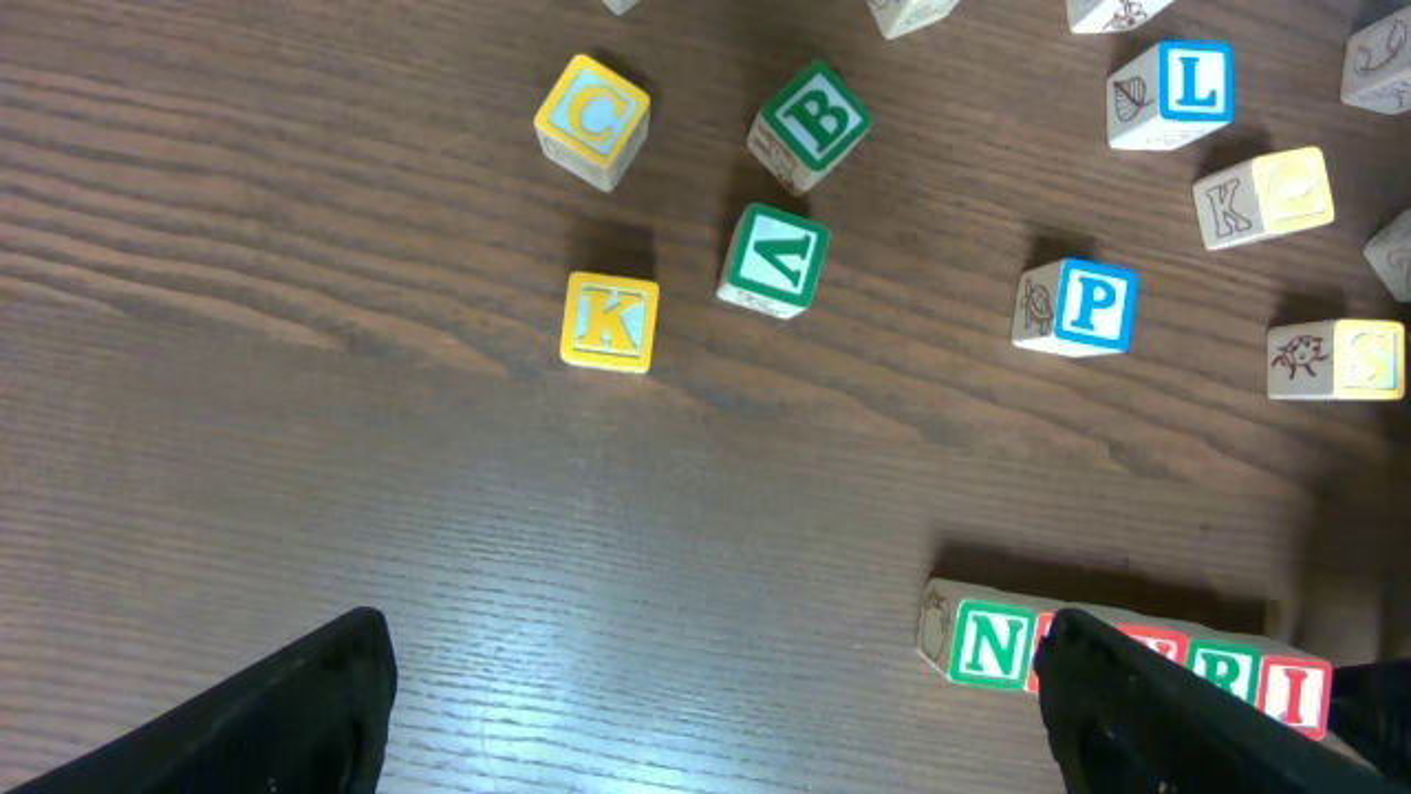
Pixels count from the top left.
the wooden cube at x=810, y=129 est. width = 39 mm
